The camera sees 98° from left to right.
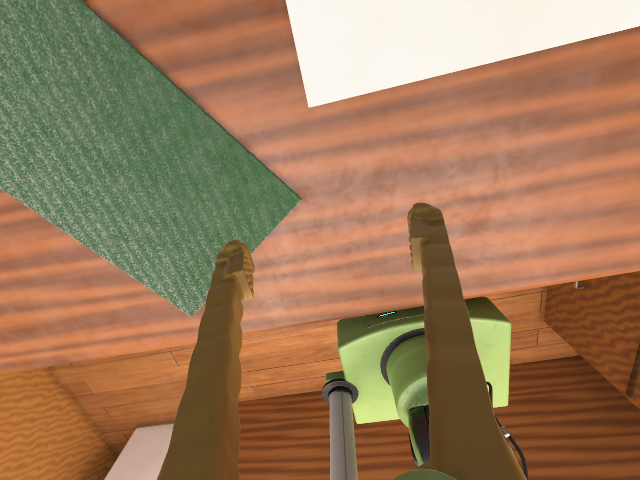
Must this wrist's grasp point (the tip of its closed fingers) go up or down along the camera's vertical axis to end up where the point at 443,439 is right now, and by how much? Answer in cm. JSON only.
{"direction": "down", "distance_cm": 3.7}

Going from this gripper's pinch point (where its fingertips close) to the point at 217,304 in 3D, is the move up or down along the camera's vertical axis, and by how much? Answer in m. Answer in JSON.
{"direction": "down", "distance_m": 0.027}

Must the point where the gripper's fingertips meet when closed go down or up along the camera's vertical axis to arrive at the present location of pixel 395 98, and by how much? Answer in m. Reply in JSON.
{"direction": "up", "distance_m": 0.232}

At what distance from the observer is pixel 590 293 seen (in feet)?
4.016

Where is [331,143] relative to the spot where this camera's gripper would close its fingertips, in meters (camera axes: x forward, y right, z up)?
(0.314, 0.015, 0.169)

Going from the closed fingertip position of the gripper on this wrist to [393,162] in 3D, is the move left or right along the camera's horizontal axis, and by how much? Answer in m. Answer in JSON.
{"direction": "right", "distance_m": 0.127}

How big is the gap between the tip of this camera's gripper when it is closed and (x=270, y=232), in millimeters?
389

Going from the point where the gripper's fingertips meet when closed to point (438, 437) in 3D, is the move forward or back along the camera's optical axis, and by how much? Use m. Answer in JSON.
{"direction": "back", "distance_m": 0.121}

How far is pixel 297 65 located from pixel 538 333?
194.4 cm

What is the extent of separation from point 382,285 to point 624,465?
1564 mm

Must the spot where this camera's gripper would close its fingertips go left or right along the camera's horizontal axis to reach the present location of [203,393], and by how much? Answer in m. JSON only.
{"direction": "left", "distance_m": 0.036}

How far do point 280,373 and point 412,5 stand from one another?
6.170ft

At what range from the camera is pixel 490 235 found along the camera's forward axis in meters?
0.547

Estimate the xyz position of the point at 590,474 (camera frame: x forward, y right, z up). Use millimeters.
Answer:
(1185, 1150, -997)

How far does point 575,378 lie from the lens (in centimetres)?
155.9

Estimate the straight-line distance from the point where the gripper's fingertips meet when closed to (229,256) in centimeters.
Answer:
5.9

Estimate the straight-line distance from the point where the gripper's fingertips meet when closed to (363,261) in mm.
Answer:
414

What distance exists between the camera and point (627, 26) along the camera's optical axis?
0.411 metres

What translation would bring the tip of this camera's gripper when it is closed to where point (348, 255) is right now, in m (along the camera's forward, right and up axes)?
(0.398, 0.054, -0.032)

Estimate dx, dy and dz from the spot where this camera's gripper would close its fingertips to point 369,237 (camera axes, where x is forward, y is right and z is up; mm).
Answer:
(382, 94, 5)
